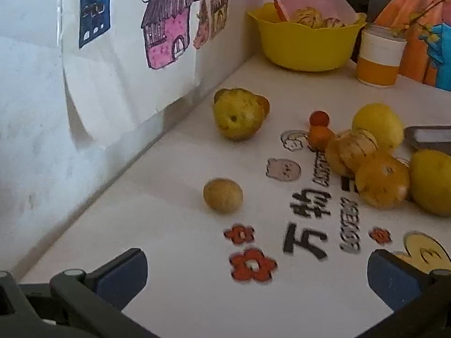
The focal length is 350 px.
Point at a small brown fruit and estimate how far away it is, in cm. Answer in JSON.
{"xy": [223, 195], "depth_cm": 25.1}
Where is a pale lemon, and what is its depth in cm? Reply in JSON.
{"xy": [378, 125], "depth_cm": 34.1}
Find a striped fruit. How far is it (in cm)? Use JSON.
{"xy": [350, 148], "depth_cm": 29.9}
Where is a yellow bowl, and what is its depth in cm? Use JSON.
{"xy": [306, 46], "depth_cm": 54.2}
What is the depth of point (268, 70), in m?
0.592
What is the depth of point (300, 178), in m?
0.316
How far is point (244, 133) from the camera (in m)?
0.343
